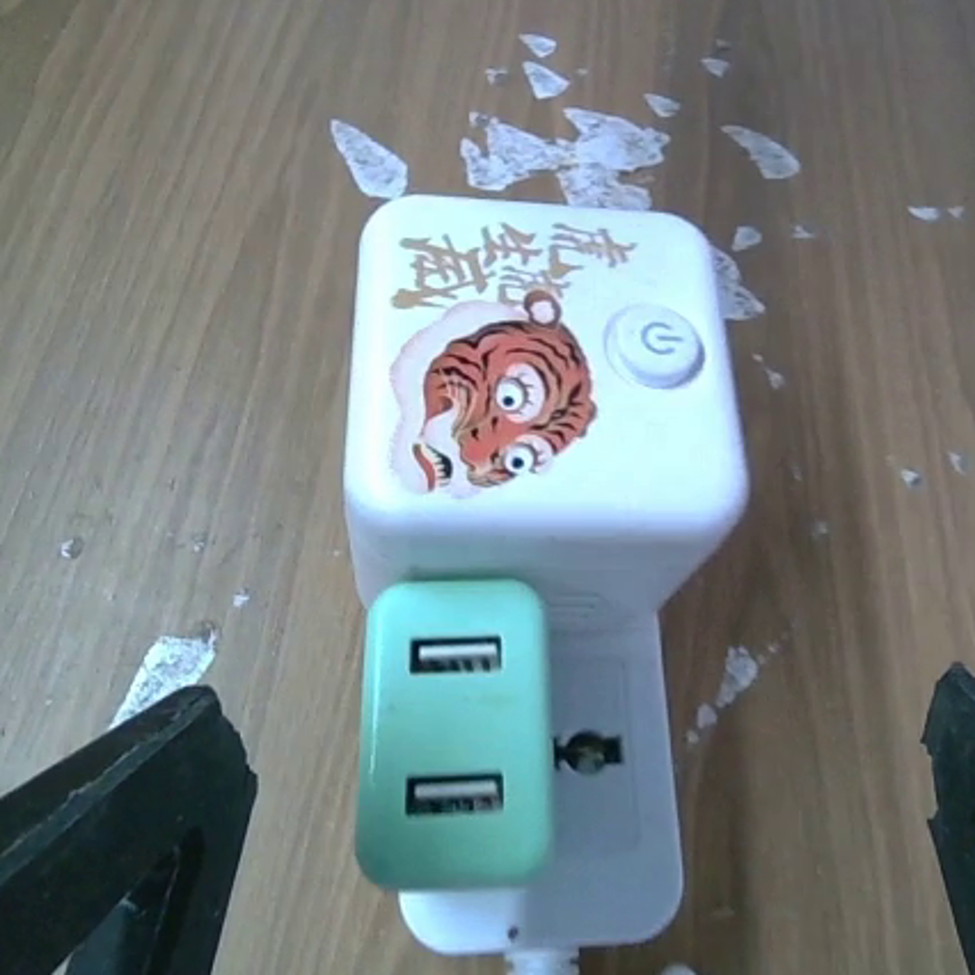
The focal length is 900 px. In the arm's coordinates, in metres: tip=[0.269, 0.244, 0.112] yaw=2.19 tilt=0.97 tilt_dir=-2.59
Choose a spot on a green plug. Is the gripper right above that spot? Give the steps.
Green plug: pixel (454, 813)
Spot straight below the gripper: (567, 772)
Gap right in the picture: about -0.015 m
Gap up in the picture: about -0.005 m
Picture right, in the arm's axes = (cos(yaw), sin(yaw)) = (cos(2.19), sin(2.19)) = (-0.580, 0.814)
Picture up, in the arm's axes = (-sin(yaw), cos(yaw)) = (-0.814, -0.580)
Move = gap right * picture right + gap up * picture up = -0.015 * (-0.580, 0.814) + (-0.005) * (-0.814, -0.580) = (0.013, -0.009) m
Target = tip + move = (0.269, 0.244) + (0.013, -0.009) = (0.282, 0.235) m
Distance to move = sqrt(0.013^2 + (-0.009)^2) = 0.016 m
Lined up (within 0.02 m)? 0.016 < 0.02, so yes
